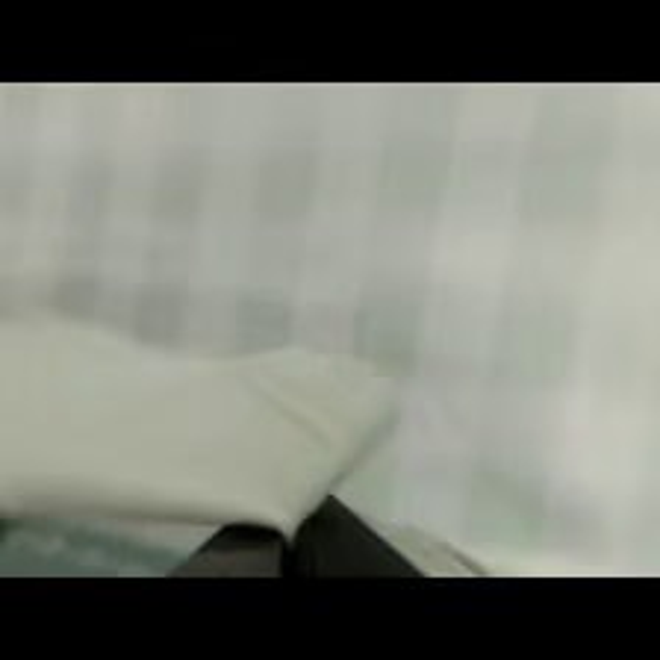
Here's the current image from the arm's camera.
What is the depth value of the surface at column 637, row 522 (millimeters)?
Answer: 310 millimeters
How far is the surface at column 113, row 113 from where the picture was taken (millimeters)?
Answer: 449 millimeters
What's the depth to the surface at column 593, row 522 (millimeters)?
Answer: 318 millimeters
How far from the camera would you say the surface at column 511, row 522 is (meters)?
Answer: 0.333 meters
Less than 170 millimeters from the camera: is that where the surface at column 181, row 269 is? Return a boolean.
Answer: false
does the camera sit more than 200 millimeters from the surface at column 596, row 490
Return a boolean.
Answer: true
